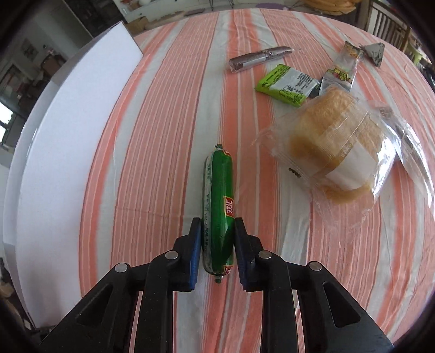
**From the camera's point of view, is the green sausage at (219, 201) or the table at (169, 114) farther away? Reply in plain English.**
Between the table at (169, 114) and the green sausage at (219, 201), the object deeper in the scene is the table.

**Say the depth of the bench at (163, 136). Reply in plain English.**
In camera coordinates, the bench at (163, 136) has a depth of 165 mm.

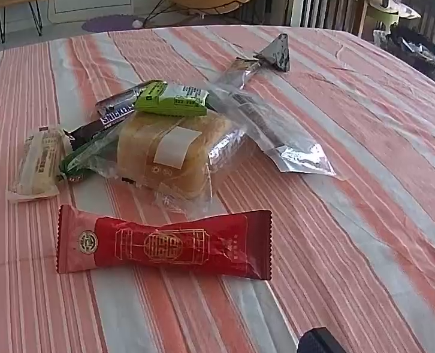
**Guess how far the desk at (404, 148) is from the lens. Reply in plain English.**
Measured from the camera, the desk at (404, 148) is 396 mm away.

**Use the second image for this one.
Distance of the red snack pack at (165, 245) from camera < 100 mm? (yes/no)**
No

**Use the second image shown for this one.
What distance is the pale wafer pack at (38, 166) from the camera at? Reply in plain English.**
The camera is separated from the pale wafer pack at (38, 166) by 265 mm.

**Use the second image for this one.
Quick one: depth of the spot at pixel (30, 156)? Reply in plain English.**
Judging by eye, the spot at pixel (30, 156) is 275 mm from the camera.

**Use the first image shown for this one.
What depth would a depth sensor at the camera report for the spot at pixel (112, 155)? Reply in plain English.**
The depth of the spot at pixel (112, 155) is 174 mm.

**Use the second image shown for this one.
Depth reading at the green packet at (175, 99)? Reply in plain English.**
Judging by eye, the green packet at (175, 99) is 275 mm from the camera.

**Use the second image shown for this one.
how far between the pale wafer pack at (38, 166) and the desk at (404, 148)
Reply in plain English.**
The real-world distance between the pale wafer pack at (38, 166) and the desk at (404, 148) is approximately 386 mm.

